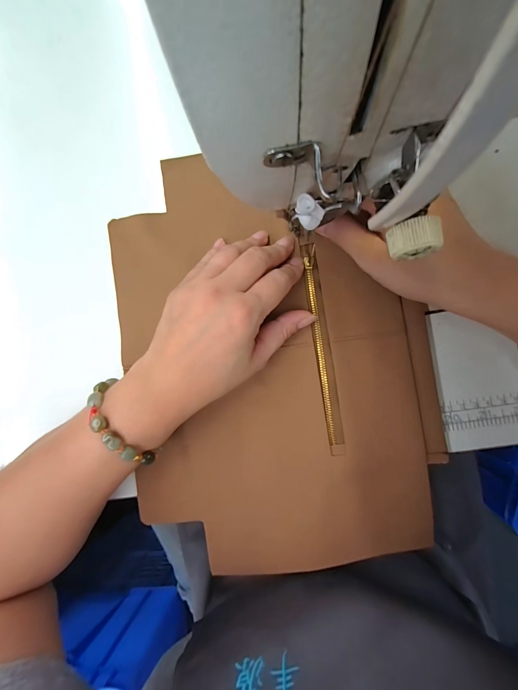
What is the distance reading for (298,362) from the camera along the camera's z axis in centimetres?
24.4

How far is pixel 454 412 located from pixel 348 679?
7.38 inches

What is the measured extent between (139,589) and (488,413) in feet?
2.324

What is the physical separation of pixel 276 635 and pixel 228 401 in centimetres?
16.1

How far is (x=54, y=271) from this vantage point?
1.230ft

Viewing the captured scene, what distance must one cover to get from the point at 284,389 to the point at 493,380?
0.164 metres

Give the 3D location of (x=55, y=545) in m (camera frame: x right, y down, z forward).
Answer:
(-0.140, 0.138, 0.202)

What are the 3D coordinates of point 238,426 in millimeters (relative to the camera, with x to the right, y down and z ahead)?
(-17, 68, 247)

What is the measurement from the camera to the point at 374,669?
7.04 inches

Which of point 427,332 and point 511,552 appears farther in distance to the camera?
point 511,552

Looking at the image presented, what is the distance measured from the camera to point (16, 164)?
0.327 metres

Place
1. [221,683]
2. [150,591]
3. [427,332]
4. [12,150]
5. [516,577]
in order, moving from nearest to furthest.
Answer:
[221,683] < [427,332] < [12,150] < [150,591] < [516,577]

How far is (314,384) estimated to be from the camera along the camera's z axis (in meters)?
0.242

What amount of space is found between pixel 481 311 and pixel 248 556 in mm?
248

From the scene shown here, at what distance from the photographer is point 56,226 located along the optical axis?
1.209 ft

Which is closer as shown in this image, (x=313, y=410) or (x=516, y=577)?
(x=313, y=410)

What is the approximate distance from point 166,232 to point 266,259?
4.22 inches

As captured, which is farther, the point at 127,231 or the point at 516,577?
the point at 516,577

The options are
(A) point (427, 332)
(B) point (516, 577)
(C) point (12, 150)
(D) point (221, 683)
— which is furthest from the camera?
(B) point (516, 577)

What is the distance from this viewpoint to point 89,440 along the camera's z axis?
20.5 centimetres

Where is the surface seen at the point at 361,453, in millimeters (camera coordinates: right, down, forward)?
(81, 85, 232)

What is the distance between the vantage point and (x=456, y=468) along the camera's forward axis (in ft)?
1.295

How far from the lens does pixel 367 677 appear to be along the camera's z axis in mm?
176
